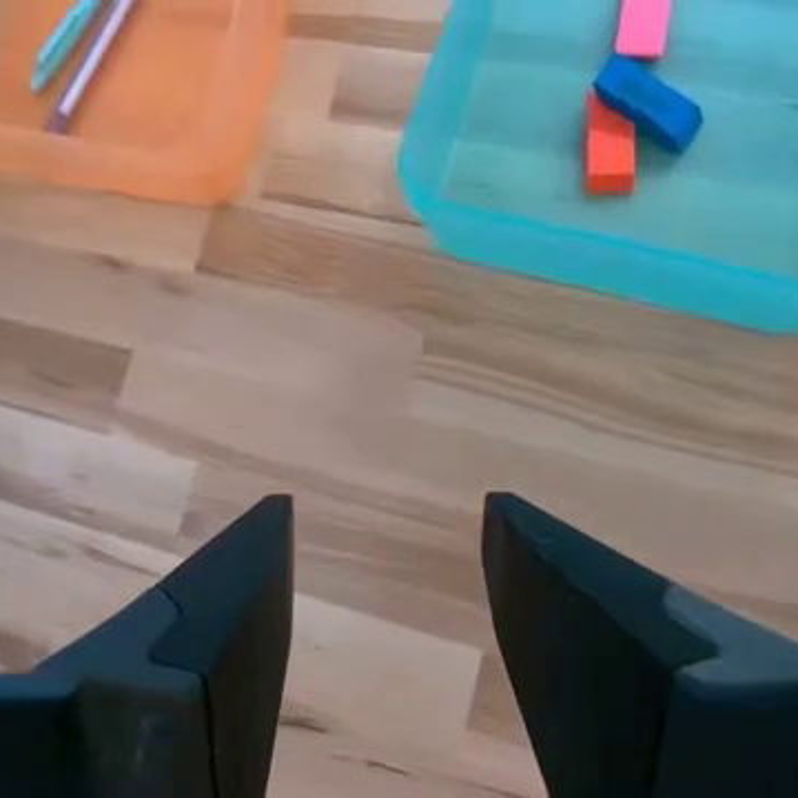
- Which way is the blue eraser located at [666, 118] from the fingertips, left or right, and how far? No need to be exact. Spell it out.
- Fourteen centimetres right
- Left of the end effector or right of it, where's the red-orange eraser located at [608, 125]?
- Right
- How far must you still advance to be level with the red-orange eraser located at [608, 125]? No need to be exact. Spell it out.
- Twenty-five centimetres
- How much distance separates the camera from the blue eraser located at [666, 118]? No need to be exact. Spell it out.
- Thirty-one centimetres
